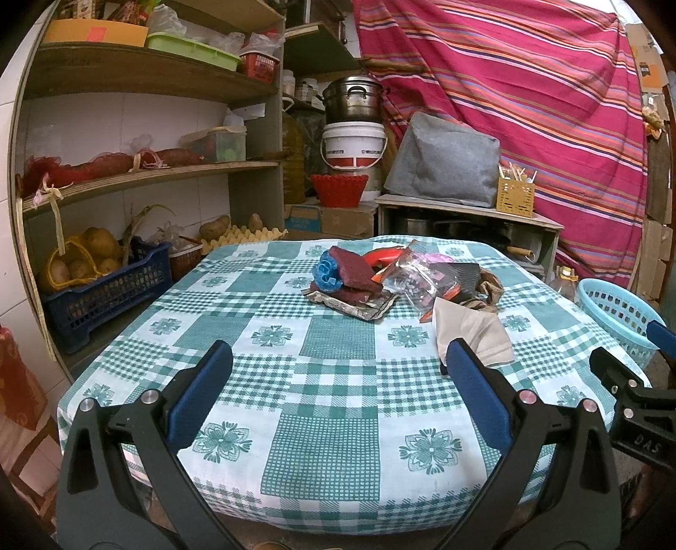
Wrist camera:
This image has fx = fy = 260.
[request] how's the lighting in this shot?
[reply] the room is lit well enough to see the table and shelves clearly, with darker patches under the table and at the corners.
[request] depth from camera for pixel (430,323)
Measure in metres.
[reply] ~0.314 m
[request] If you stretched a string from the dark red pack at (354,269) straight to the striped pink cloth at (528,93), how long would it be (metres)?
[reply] ~1.383 m
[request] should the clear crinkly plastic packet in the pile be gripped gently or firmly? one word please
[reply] gently
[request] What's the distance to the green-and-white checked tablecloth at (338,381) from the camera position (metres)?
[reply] ~0.228 m
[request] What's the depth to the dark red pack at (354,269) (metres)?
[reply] ~0.372 m
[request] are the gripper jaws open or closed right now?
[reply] wide open
